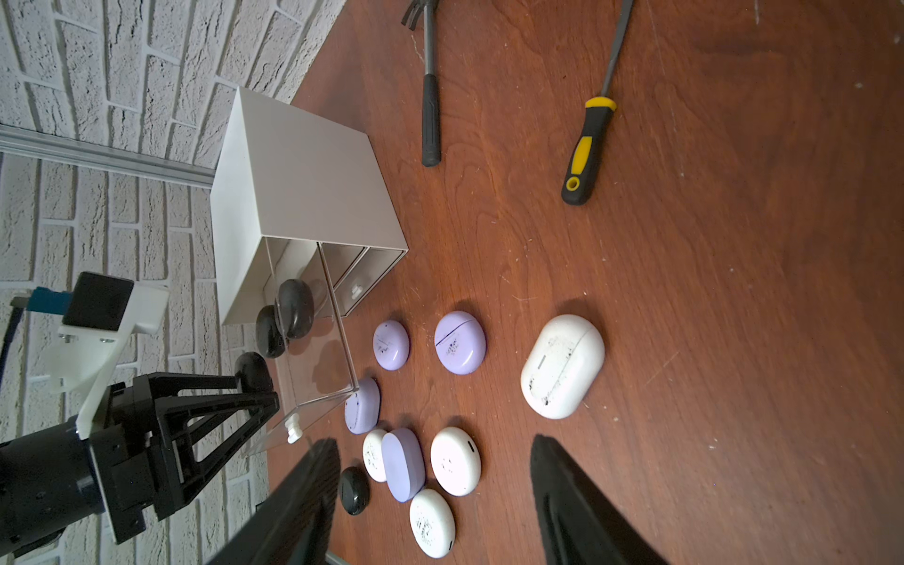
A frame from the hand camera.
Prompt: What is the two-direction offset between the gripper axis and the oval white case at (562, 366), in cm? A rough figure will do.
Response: right 8cm; down 4cm

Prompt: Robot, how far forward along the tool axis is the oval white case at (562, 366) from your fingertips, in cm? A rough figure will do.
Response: 9cm

